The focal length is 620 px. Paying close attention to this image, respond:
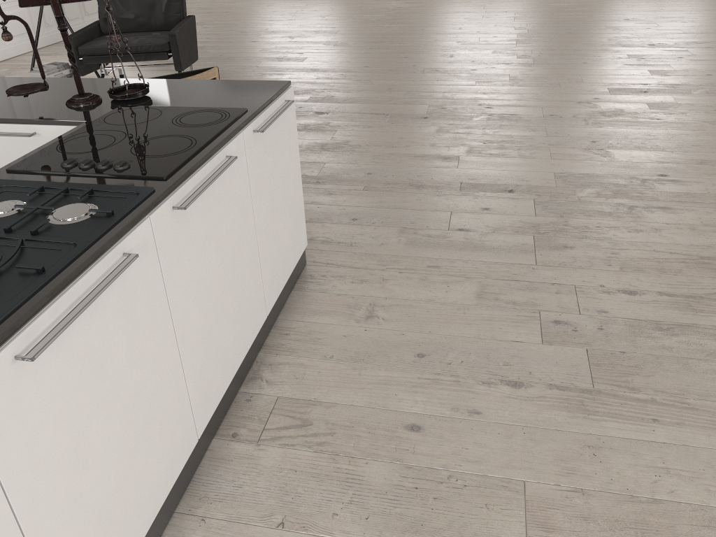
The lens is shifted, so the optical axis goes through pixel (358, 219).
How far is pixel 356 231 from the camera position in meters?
3.23

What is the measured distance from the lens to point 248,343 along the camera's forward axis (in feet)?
7.36

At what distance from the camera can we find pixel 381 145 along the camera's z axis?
14.3 ft

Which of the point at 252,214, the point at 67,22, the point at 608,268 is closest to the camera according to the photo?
the point at 252,214

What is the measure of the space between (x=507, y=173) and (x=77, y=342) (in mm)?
3014

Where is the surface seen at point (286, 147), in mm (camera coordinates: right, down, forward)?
(-294, -295, 2534)

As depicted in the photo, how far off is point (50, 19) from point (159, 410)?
26.5 ft

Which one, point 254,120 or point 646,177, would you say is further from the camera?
point 646,177

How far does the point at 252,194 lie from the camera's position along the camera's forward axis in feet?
7.20

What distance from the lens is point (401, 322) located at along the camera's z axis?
8.28 feet

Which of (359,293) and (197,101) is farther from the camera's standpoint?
(359,293)

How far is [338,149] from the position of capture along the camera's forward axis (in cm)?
432

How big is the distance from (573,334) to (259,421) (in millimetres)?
1242

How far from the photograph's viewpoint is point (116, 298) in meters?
1.41

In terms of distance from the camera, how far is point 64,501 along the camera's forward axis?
127cm

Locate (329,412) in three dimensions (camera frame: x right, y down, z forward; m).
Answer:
(-0.10, 0.66, 2.10)

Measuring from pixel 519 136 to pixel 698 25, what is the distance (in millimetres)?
4792

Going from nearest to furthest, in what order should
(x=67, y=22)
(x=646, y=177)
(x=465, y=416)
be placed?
(x=465, y=416), (x=646, y=177), (x=67, y=22)

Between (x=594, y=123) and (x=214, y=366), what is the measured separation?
3.63 metres

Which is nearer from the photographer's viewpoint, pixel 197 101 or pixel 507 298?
pixel 197 101

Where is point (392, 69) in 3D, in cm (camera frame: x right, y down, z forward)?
(35, -152, 628)

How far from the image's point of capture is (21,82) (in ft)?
8.94

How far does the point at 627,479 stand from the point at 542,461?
0.24 meters
